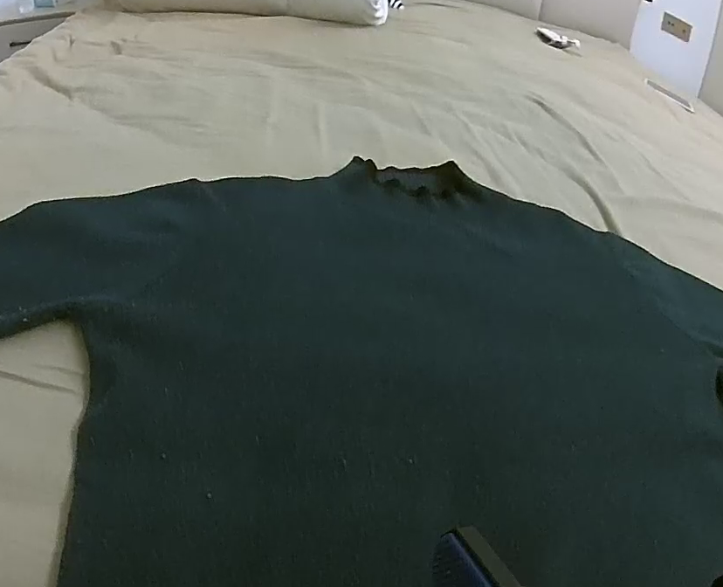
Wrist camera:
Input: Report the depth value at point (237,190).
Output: About 50.0 centimetres.
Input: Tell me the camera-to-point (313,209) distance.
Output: Depth: 49.5 centimetres.
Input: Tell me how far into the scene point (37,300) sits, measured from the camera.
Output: Depth: 34.3 centimetres.
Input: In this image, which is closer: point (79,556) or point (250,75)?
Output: Point (79,556) is nearer.
